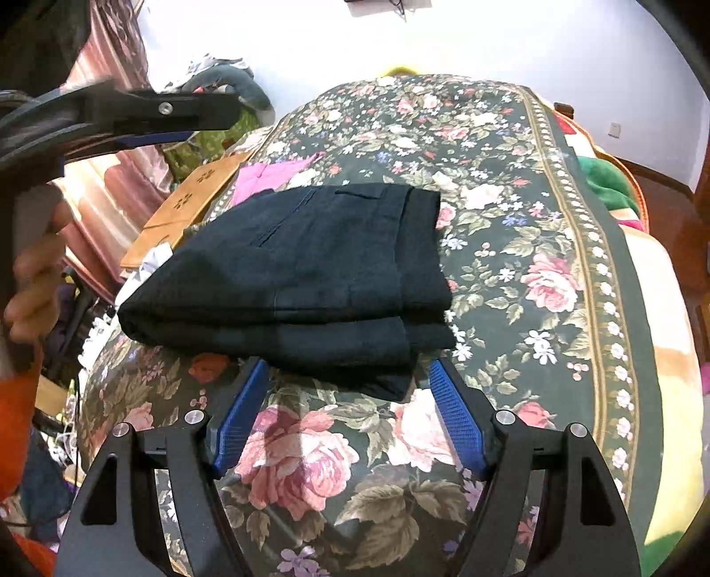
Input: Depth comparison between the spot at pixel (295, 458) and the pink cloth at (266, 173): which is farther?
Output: The pink cloth at (266, 173)
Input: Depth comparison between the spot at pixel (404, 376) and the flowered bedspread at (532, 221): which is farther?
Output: The flowered bedspread at (532, 221)
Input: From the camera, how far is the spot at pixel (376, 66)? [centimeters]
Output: Roughly 108.7 cm
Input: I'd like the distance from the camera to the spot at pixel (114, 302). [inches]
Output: Roughly 50.2 in
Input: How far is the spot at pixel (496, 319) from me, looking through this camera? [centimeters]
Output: Roughly 17.2 cm
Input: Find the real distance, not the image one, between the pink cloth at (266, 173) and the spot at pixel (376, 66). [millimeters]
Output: Roughly 1135 mm
